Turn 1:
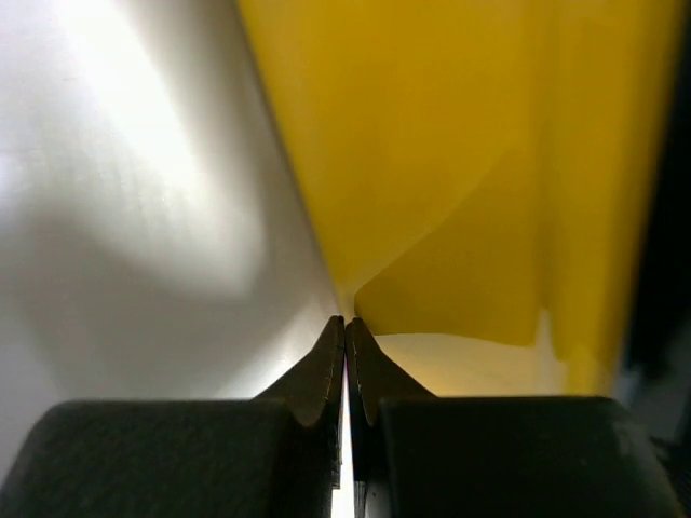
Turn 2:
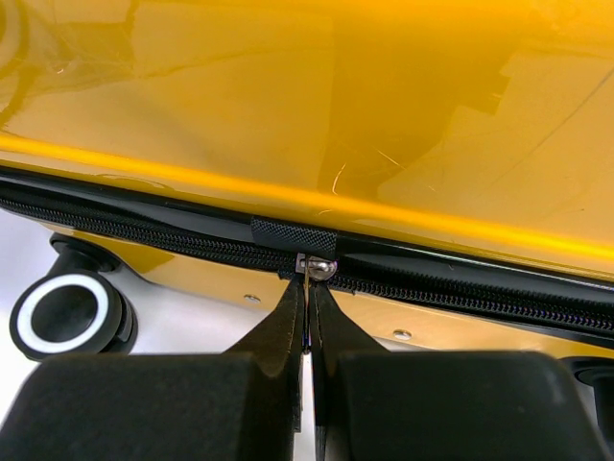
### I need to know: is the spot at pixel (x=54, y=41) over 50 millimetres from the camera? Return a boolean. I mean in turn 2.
true

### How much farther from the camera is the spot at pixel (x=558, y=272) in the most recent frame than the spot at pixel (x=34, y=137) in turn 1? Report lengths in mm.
43 millimetres

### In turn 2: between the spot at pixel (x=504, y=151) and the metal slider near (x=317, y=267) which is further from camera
the metal slider near (x=317, y=267)

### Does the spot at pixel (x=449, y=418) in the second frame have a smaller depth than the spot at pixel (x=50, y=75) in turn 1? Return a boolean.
true

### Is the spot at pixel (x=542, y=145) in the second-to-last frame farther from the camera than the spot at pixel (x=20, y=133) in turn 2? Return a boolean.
false

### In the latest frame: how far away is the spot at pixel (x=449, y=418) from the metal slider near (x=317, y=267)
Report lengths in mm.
109 millimetres

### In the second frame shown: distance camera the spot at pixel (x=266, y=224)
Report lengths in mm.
136 millimetres

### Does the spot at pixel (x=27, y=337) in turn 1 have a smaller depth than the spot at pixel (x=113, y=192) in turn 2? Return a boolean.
true

